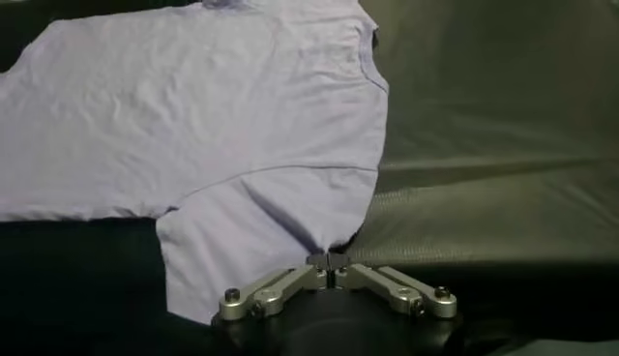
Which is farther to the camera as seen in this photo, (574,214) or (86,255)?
(86,255)

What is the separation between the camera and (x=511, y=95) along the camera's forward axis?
14.69 inches

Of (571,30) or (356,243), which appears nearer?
(356,243)

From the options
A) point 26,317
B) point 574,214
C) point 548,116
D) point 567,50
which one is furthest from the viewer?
point 567,50

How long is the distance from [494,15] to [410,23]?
127 mm

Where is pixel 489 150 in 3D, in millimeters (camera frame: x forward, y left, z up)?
(325, -184, 34)

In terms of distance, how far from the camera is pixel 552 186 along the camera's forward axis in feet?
0.941

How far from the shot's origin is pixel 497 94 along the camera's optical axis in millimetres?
379

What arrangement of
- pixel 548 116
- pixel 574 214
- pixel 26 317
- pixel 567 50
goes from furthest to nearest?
pixel 567 50, pixel 548 116, pixel 26 317, pixel 574 214

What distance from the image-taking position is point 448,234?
0.904 ft

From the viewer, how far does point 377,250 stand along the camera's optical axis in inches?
10.91

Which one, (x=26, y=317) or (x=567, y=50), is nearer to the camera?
(x=26, y=317)

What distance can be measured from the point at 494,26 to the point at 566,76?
5.85 inches

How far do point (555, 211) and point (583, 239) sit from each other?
2.9cm

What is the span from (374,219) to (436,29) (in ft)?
1.199

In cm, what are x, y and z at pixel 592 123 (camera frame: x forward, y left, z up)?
(32.5, -29.1, 6.2)

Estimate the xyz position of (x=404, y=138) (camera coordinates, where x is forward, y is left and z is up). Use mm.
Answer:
(356, -105, 50)

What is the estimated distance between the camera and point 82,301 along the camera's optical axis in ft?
0.973

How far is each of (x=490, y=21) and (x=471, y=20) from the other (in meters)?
0.028

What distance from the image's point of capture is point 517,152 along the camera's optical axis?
0.318 meters

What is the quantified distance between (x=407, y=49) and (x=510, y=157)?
0.240m

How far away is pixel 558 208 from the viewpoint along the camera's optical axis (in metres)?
0.273

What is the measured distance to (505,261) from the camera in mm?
252
